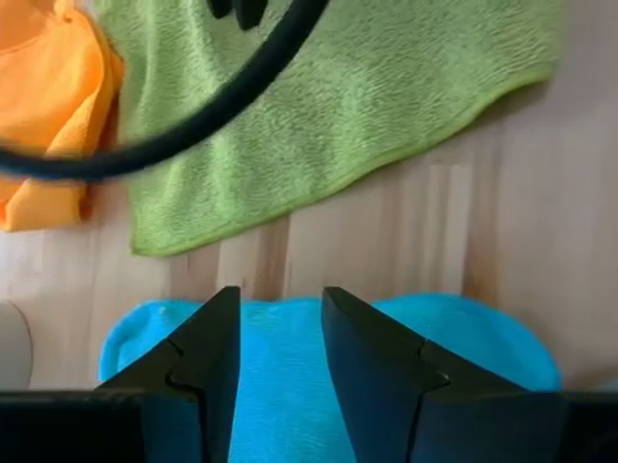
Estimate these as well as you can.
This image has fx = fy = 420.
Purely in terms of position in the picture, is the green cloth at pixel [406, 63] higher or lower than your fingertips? higher
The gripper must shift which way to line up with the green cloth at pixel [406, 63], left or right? right
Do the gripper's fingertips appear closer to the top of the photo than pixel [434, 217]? no
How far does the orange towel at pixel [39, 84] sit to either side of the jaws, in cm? 16.7 to the left
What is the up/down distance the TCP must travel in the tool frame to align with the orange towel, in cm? 5.6 up
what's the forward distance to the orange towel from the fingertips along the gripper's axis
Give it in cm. 22.8
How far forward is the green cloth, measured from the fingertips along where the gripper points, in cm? 12.2
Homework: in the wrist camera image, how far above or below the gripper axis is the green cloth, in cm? 6.5 up
